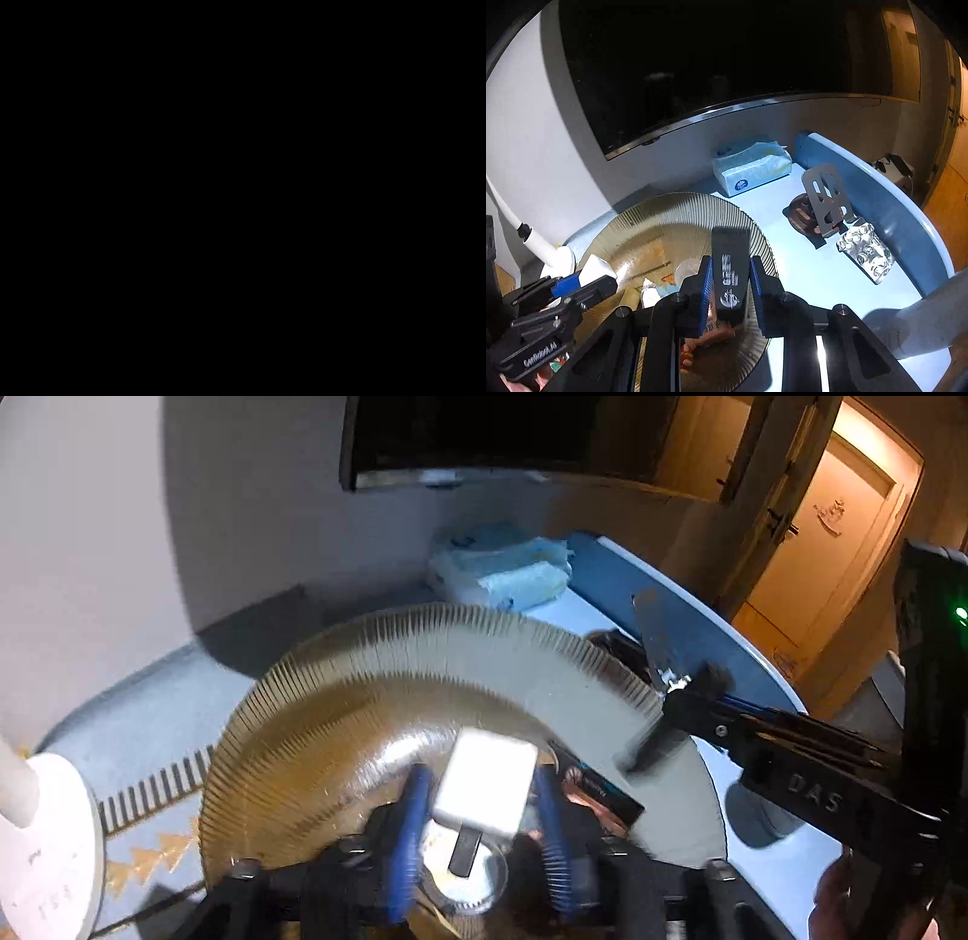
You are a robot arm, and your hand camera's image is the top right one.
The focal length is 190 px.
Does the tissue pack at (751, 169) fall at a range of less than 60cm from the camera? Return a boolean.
true
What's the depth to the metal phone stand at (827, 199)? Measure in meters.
0.224m
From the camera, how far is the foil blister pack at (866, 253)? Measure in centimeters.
20.6cm
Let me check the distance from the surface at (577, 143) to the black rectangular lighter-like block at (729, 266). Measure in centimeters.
33.2cm
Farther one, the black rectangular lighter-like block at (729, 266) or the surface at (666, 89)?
the surface at (666, 89)
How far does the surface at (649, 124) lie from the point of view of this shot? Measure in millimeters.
184mm
